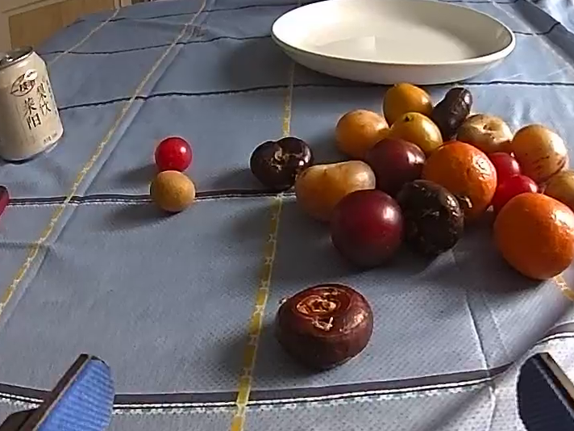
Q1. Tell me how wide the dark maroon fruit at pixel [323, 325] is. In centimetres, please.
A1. The dark maroon fruit at pixel [323, 325]: about 4.0 centimetres.

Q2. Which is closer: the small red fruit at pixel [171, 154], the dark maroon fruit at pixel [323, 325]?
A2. Looks like the dark maroon fruit.

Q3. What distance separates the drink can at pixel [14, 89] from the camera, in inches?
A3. The depth is 13.6 inches.

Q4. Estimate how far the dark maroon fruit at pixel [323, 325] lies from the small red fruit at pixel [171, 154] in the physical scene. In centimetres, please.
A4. 19.9 centimetres

